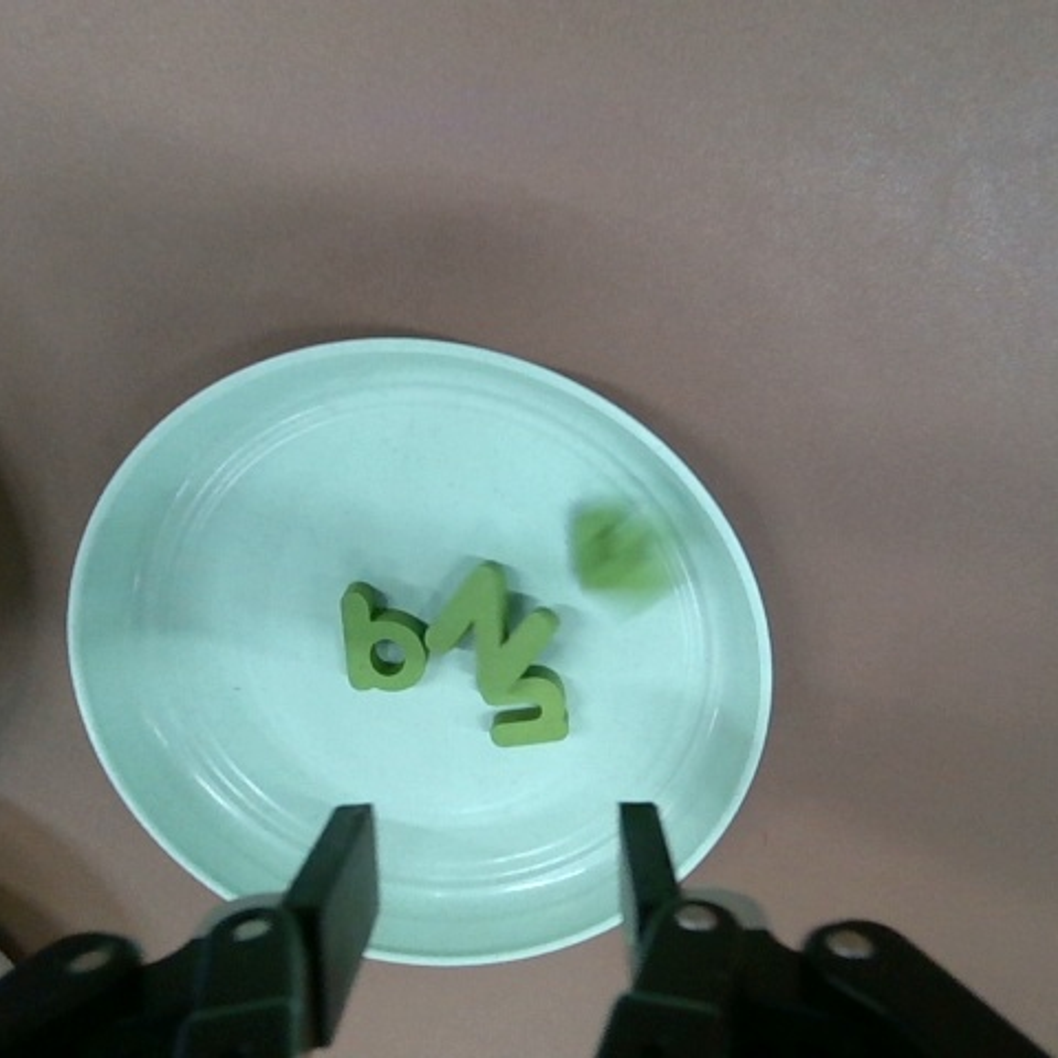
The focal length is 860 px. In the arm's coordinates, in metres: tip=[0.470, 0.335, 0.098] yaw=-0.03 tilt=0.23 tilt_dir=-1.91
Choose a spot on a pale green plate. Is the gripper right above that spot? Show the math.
Pale green plate: at (192, 554)
Spot straight below the gripper: (531, 639)
Offset right in the image ≈ -0.097 m
Offset up in the image ≈ 0.025 m
Image right, in the arm's axes = (cos(yaw), sin(yaw)) = (cos(-0.03), sin(-0.03)) = (1.000, -0.030)
Image up, in the arm's axes = (-sin(yaw), cos(yaw)) = (0.030, 1.000)
Move = offset right × image right + offset up × image up = -0.097 × (1.000, -0.030) + 0.025 × (0.030, 1.000) = (-0.096, 0.028) m
Goal = tip + move = (0.470, 0.335) + (-0.096, 0.028) = (0.374, 0.363) m
Distance to move = √((-0.096)² + 0.028²) = 0.100 m
Lined up (within 0.02 m)? 0.100 ≥ 0.02, so no
